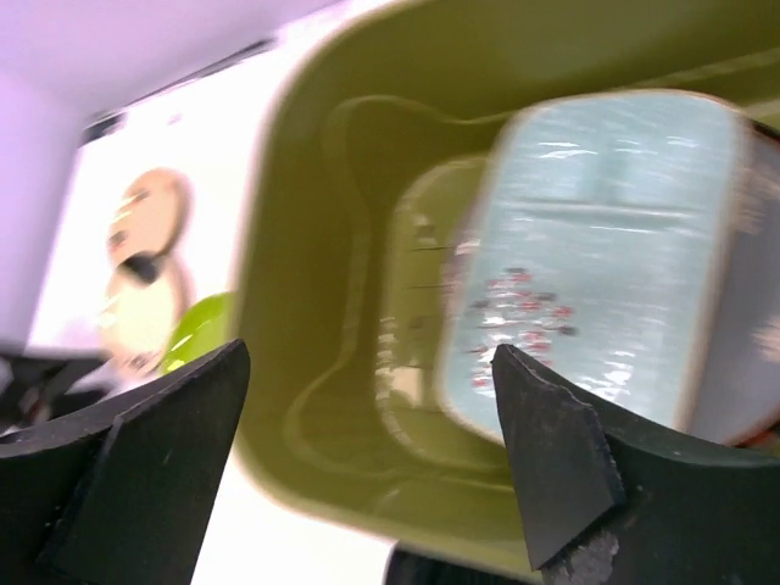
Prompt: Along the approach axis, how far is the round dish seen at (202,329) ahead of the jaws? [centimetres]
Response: 22.5 cm

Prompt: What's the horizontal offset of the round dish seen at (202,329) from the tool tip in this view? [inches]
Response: Left by 8.0 in

